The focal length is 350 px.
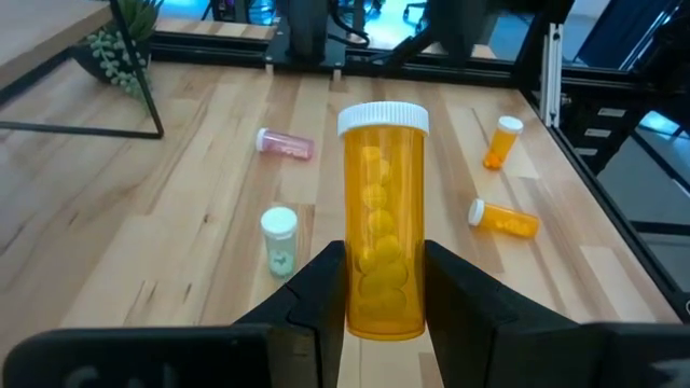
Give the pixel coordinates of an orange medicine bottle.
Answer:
[384,205]

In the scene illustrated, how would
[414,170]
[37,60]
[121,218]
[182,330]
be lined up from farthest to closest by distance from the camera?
[121,218], [37,60], [414,170], [182,330]

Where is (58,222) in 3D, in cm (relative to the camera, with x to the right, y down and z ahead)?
(-26.4, 2.3, 31.4)

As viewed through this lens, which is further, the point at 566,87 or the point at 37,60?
the point at 566,87

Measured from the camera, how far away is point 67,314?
25.6 cm

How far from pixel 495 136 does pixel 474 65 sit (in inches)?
10.53

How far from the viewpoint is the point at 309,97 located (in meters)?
0.510

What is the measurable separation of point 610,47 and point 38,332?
3.598 m

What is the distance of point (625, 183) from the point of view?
183.6cm

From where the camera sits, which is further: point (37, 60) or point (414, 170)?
point (37, 60)

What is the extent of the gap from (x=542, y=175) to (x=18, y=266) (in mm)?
532

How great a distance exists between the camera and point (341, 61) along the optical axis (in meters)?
0.550

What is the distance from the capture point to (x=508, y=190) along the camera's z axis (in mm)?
399

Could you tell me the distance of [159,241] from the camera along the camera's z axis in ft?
1.015

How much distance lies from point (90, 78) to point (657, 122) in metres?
3.101

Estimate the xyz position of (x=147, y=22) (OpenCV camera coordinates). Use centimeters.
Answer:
(-27.1, -23.6, 46.5)

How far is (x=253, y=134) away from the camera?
17.14 inches

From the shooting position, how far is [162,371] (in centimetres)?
3.7
